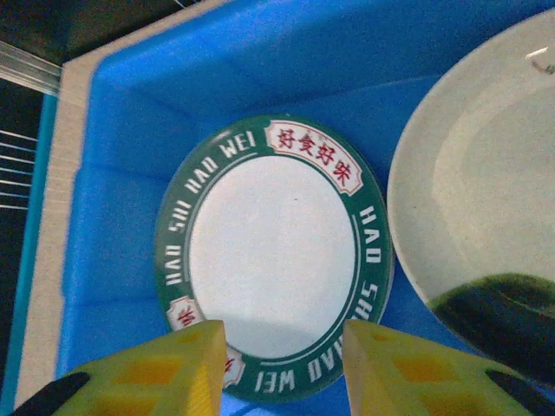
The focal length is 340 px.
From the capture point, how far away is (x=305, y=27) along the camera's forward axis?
16.2 centimetres

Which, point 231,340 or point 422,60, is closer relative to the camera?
point 422,60

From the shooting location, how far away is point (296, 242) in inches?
8.93

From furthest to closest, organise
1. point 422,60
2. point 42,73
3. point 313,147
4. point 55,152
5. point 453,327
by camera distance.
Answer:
1. point 42,73
2. point 55,152
3. point 313,147
4. point 422,60
5. point 453,327

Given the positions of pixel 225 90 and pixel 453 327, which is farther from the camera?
pixel 225 90

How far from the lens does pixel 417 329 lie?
18.6 centimetres

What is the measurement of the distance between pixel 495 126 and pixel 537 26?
41 mm

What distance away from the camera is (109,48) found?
42.4 cm

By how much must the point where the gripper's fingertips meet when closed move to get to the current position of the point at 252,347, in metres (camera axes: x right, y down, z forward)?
(-0.019, 0.059, 0.140)

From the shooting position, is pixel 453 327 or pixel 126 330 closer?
pixel 453 327

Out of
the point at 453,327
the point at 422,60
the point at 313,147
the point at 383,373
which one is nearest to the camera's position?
the point at 383,373

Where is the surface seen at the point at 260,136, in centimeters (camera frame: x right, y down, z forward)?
(-1.2, -5.1, 23.3)

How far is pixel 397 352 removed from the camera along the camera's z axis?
0.070 metres

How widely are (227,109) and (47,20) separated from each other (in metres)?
0.316

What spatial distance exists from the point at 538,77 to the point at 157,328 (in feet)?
0.923

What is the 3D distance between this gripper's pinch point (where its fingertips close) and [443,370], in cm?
4.1

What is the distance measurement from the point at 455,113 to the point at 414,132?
2.0 centimetres

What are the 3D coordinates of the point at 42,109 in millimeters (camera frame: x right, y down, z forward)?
(-377, -162, 535)

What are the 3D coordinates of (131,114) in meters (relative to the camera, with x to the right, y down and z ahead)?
(-0.106, -0.069, 0.242)

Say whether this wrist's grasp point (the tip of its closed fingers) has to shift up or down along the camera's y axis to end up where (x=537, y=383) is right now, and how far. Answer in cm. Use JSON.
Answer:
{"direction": "down", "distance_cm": 3.0}

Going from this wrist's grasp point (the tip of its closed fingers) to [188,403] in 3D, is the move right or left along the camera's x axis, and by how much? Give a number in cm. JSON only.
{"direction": "left", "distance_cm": 1.7}

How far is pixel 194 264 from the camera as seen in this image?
0.875 ft

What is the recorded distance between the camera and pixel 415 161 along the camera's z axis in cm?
16.4

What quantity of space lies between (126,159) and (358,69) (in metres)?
0.168

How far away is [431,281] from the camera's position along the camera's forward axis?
0.158 metres

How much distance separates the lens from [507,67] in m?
0.147

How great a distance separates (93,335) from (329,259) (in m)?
0.164
